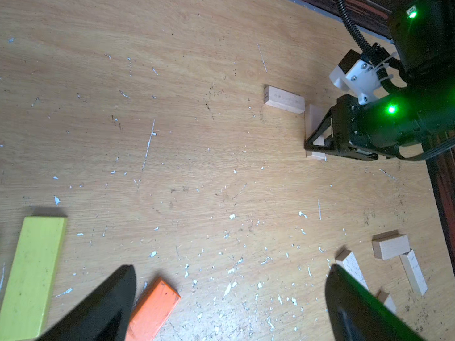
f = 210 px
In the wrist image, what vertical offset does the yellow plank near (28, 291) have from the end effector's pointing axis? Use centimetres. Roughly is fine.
8 cm down.
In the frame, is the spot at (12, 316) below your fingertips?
Yes.
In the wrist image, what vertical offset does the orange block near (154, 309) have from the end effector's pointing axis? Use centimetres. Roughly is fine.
13 cm down.
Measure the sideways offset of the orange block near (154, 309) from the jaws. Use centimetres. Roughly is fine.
7 cm to the left.
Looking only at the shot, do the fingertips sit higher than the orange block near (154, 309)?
Yes.
